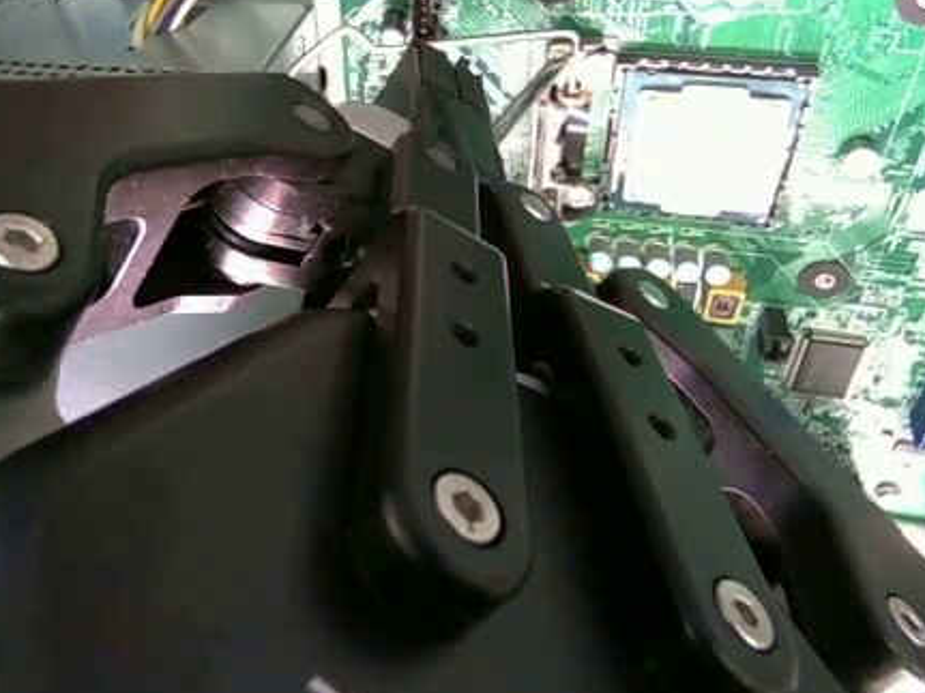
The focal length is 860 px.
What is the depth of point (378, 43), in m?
0.208
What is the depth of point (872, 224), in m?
0.205
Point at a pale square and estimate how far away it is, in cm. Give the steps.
Location: (707, 146)
Endpoints: (614, 135), (790, 153)
Size in the image = sqrt((790 - 614)^2 + (153 - 135)^2) = 177 px
Real size: about 3.9 cm
Depth = focal length * real size / size in the image = 860 * 3.9 / 177 = 18.9 cm
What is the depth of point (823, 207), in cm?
20.5
